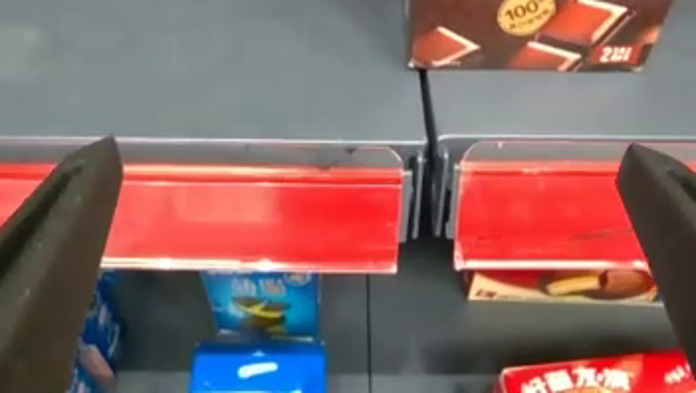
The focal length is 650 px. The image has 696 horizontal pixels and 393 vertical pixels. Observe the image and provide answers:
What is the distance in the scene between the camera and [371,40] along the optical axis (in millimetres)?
258

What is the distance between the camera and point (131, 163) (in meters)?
0.228

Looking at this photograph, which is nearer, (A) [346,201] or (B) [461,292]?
(A) [346,201]

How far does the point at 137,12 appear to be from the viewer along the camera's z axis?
0.271 metres

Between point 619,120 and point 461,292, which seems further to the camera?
point 461,292

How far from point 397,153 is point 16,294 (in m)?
0.152

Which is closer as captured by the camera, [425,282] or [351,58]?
[351,58]

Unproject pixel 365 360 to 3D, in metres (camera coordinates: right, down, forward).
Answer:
(0.016, 0.151, 0.603)

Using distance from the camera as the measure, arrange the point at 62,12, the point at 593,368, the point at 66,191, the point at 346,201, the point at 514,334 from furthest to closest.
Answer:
the point at 514,334 → the point at 593,368 → the point at 62,12 → the point at 346,201 → the point at 66,191

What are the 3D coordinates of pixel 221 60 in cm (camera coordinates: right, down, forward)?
(-5.0, -5.3, 25.1)

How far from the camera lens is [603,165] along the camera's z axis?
0.219 m

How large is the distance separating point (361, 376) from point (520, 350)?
150mm

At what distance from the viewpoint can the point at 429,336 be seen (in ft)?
2.024

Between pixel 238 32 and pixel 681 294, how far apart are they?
20.2cm

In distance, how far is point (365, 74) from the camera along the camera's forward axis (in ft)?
0.805

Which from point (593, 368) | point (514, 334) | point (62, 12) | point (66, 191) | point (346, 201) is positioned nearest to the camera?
point (66, 191)

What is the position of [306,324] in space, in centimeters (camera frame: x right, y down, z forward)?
(-3.8, 11.4, 58.0)

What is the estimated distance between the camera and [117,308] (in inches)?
24.55

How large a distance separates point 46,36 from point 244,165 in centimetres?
11.0

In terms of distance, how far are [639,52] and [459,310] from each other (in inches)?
17.05

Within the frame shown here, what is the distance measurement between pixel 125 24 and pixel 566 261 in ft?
0.649

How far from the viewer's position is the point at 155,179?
8.75 inches

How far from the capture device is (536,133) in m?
0.221
